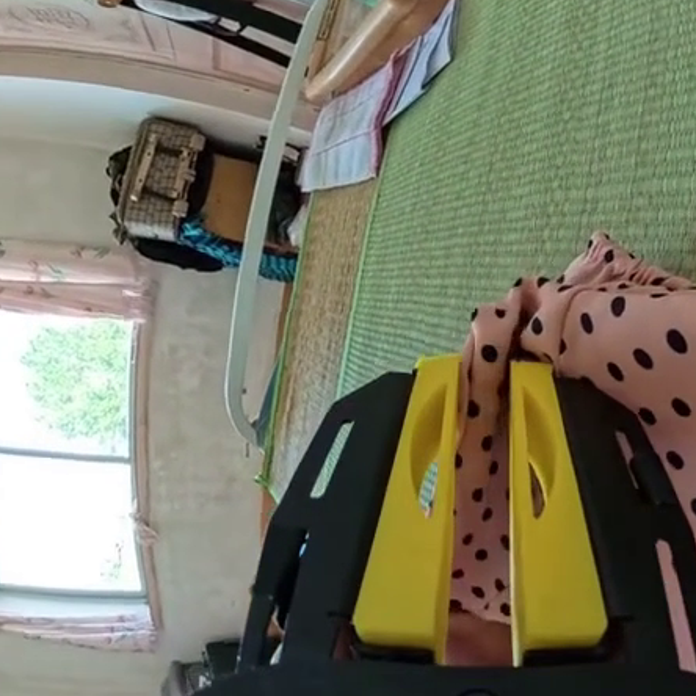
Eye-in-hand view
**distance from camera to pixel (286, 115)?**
The camera is 74.3 cm from pixel (286, 115).

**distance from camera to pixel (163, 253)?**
The camera is 230.2 cm from pixel (163, 253).

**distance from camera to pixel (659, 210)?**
The camera is 15.8 cm from pixel (659, 210).

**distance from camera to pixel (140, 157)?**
The camera is 179.5 cm from pixel (140, 157).

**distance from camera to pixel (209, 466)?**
The camera is 286.3 cm from pixel (209, 466).

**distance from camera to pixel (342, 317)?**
The camera is 54.1 cm from pixel (342, 317).

